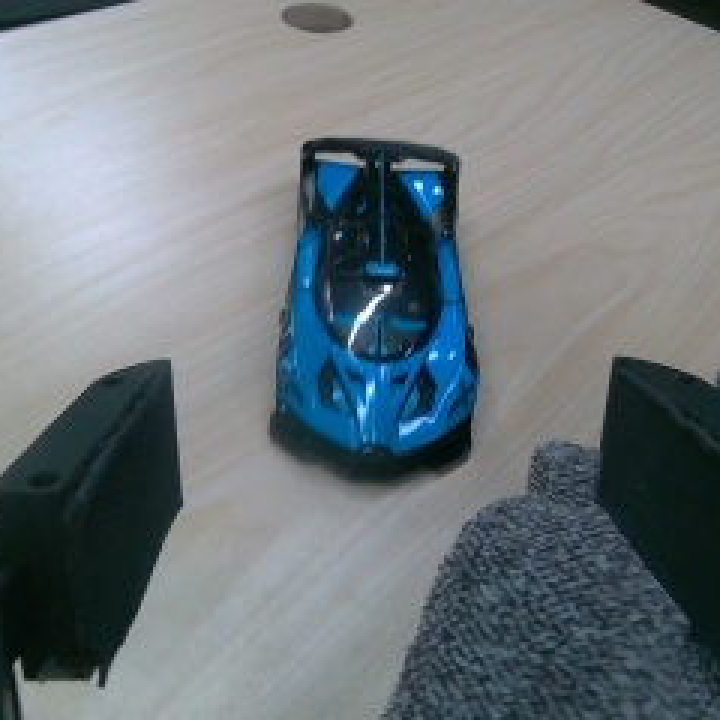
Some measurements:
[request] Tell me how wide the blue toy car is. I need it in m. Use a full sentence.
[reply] Edge to edge, the blue toy car spans 0.063 metres.
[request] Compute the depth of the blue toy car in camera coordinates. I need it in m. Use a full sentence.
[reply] Along the camera's viewing axis, the blue toy car is 0.216 metres out.
